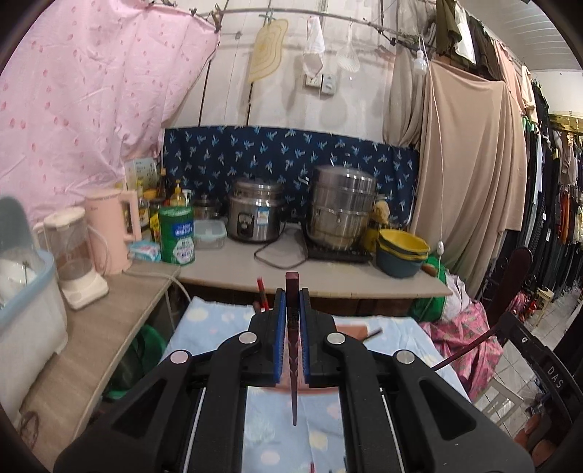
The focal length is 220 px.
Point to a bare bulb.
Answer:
(419, 63)

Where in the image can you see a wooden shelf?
(91,345)

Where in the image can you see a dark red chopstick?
(293, 364)

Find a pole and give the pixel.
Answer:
(328, 14)

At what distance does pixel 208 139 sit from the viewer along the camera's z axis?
1.040 m

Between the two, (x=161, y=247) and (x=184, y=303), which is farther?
(x=184, y=303)

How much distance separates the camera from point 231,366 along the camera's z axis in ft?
0.198

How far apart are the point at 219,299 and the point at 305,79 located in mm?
1196

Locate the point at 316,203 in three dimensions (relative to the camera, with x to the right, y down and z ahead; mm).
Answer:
(96, -127, 866)

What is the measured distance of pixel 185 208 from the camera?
2.272 ft

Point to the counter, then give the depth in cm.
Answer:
(328, 280), 76.0 cm

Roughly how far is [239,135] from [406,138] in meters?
0.927

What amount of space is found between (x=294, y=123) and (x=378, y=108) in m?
0.530

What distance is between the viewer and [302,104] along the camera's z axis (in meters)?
1.101

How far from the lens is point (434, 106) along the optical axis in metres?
0.874

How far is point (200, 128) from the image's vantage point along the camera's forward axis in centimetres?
101.3

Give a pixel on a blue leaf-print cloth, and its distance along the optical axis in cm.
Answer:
[284, 153], 108.5 cm

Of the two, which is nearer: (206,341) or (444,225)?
(206,341)

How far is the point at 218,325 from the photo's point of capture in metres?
0.497

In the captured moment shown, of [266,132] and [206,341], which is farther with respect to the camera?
[266,132]

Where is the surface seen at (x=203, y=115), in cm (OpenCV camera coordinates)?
(-50.9, -68.8, 107.8)

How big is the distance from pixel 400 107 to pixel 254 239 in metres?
1.091

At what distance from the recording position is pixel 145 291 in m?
0.494
